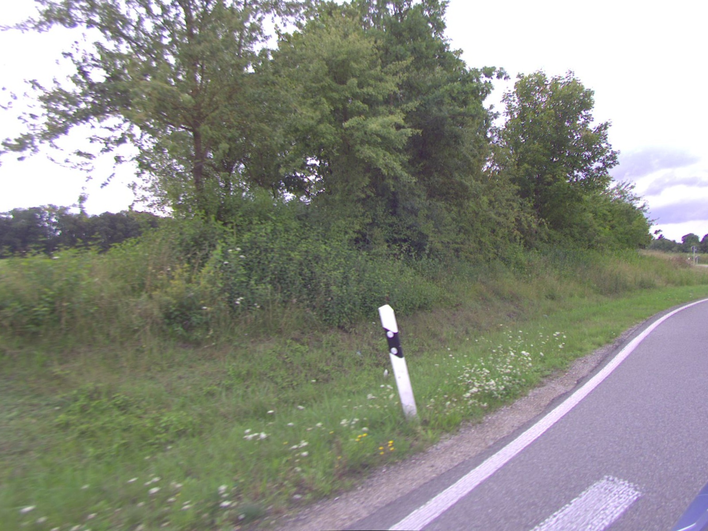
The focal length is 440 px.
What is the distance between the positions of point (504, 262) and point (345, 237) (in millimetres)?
8223

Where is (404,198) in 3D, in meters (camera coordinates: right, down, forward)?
(1.55, -2.00, 13.39)

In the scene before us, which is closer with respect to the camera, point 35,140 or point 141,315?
point 141,315

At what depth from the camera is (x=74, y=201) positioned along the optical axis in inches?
320

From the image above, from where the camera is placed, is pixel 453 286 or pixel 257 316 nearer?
pixel 257 316

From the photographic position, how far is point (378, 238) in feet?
37.7

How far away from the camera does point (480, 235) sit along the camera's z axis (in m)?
15.4

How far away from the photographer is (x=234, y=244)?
7899mm

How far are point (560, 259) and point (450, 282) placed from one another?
11.1m

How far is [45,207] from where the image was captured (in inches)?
312

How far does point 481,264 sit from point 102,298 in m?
11.7

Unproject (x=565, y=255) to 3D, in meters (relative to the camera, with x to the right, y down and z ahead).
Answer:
(10.55, -0.48, 21.47)

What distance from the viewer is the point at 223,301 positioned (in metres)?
6.40

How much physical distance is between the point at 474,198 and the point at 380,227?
549 centimetres

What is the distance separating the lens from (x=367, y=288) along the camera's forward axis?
8.60m

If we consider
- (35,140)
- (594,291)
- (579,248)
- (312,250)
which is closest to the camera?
(35,140)

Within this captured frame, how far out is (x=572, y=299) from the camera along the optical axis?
52.1 feet

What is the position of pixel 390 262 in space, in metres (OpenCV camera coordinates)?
(0.91, -0.08, 10.76)

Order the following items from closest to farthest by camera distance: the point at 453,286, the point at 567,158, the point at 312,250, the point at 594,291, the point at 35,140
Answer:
the point at 35,140
the point at 312,250
the point at 453,286
the point at 594,291
the point at 567,158

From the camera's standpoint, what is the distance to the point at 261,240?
8.49m

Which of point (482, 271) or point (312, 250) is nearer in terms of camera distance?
point (312, 250)

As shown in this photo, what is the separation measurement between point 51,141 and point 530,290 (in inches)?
527

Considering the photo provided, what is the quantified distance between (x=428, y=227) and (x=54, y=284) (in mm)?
8538
